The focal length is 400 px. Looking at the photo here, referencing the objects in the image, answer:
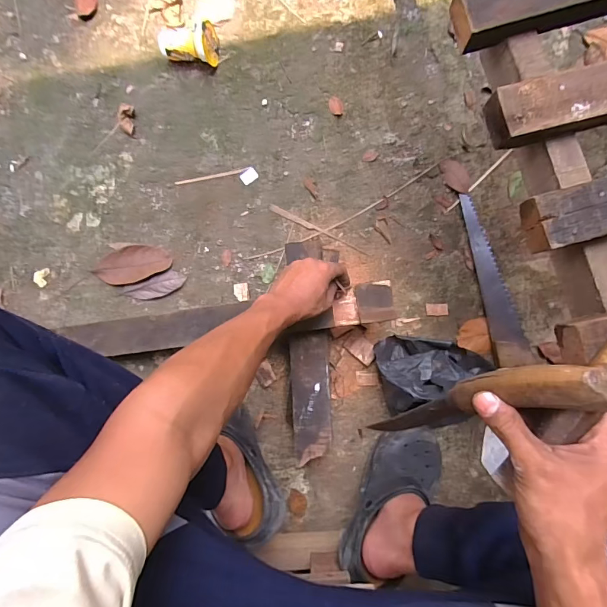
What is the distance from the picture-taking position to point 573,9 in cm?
45.4

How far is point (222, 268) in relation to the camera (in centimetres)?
74.5

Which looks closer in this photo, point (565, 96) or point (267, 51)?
point (565, 96)

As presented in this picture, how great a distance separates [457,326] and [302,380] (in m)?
0.307

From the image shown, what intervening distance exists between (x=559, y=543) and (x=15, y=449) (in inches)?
13.31

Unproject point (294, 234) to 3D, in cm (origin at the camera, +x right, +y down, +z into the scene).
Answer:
(-1.6, -13.0, 74.7)

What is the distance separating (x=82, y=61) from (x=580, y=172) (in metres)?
0.866

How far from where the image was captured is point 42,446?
0.243 metres

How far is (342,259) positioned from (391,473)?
373mm

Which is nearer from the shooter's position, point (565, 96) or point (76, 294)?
point (565, 96)

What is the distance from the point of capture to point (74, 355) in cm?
31.3

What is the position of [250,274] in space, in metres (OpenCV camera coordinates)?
(-0.098, -0.053, 0.736)

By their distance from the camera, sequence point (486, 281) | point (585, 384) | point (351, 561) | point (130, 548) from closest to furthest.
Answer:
point (130, 548), point (585, 384), point (351, 561), point (486, 281)

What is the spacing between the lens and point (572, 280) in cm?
46.6

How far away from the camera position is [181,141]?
2.485ft

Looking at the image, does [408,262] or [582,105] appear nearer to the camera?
[582,105]

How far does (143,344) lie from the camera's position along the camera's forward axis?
2.130 feet

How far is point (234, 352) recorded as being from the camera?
14.10 inches

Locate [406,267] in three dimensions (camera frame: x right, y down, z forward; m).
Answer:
(0.193, -0.067, 0.741)

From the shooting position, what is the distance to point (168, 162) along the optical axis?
760 millimetres

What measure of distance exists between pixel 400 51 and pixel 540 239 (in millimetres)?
532

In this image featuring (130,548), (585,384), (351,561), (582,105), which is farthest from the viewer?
(351,561)

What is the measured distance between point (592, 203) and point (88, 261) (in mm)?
777
